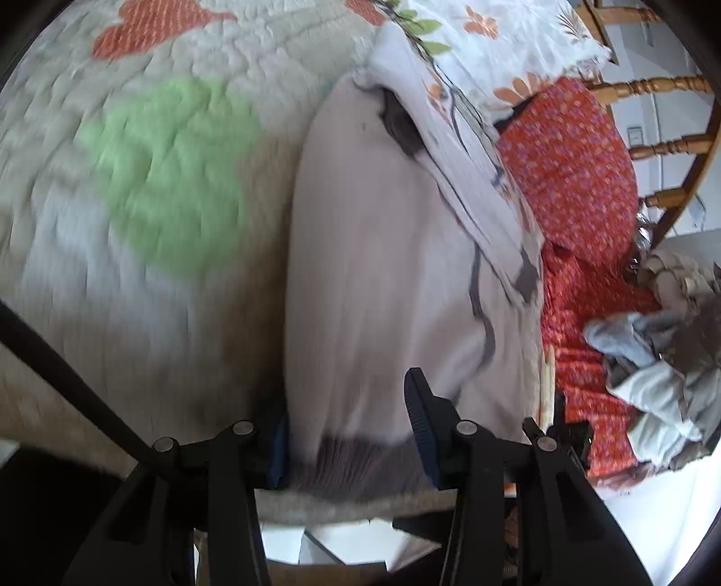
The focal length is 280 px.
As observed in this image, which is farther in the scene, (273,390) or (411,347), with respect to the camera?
(411,347)

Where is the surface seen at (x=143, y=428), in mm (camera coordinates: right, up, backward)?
(-77, -46, -70)

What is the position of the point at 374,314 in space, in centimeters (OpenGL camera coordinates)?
(0.9, -0.7, -14.7)

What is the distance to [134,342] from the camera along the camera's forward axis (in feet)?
0.233

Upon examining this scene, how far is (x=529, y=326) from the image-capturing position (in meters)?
0.502

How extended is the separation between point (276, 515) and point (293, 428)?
0.048 m

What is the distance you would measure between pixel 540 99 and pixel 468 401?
2.092 ft

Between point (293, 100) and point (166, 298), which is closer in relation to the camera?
point (166, 298)

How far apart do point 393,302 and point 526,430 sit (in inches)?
9.79

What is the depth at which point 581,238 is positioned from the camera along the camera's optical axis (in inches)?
25.97

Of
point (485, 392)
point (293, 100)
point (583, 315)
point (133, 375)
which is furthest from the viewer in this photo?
point (583, 315)

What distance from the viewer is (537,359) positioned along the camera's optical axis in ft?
1.786

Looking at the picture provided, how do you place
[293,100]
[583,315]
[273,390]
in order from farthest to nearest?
[583,315] → [293,100] → [273,390]

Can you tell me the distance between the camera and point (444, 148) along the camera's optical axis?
230 millimetres

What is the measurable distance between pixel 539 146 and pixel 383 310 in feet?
2.215

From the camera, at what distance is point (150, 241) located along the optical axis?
0.246ft

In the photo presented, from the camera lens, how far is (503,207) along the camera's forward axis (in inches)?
12.85

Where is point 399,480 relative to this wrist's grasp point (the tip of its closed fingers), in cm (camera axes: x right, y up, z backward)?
(2.5, -6.9, -0.6)

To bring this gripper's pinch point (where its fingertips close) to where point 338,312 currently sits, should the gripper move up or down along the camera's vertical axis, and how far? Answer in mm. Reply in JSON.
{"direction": "up", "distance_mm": 30}

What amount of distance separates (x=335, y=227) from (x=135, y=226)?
0.091 m

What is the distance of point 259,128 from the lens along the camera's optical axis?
0.109m

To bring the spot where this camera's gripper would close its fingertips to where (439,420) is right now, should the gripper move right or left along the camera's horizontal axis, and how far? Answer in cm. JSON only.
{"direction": "right", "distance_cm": 2.7}

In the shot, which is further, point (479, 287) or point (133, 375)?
point (479, 287)

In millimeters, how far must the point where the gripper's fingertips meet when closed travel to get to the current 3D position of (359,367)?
4

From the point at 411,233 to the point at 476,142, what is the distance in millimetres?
321

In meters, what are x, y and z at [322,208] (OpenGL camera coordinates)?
(-0.017, 0.045, -0.127)

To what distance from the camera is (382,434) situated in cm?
13.2
